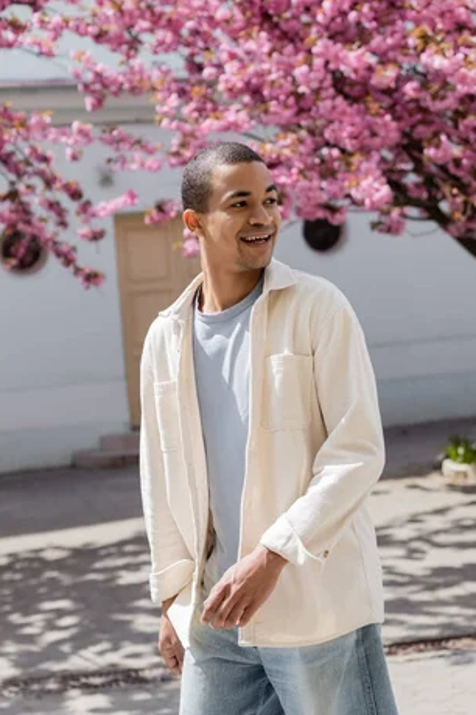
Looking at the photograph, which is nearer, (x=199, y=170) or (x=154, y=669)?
(x=199, y=170)

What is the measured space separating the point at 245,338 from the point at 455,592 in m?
5.21

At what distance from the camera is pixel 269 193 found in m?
3.15

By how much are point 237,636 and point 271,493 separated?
36 centimetres

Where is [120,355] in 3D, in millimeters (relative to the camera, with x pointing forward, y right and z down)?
(14936, -1289, -17)

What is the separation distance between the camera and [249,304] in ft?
10.6

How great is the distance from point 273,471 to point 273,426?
4.1 inches

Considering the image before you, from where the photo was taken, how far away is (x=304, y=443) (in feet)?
10.1

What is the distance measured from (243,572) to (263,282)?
0.69 m

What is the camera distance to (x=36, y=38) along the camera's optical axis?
11.0 m

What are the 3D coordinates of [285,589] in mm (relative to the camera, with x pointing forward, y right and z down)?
(3049, 106, 520)

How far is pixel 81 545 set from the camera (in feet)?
34.3

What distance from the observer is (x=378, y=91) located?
35.9 feet

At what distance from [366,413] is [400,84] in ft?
27.7

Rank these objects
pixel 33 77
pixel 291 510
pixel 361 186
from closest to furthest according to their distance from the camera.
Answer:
pixel 291 510
pixel 361 186
pixel 33 77

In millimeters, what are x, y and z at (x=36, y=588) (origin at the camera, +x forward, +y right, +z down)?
(9120, -1349, 1541)

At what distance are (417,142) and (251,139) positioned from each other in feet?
9.74

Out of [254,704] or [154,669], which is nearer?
[254,704]

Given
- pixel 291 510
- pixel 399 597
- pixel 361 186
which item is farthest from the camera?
pixel 361 186

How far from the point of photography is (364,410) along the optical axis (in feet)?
9.79

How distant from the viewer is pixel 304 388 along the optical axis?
10.1 feet

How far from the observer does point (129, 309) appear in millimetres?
15113

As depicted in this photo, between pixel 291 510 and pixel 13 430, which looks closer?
pixel 291 510
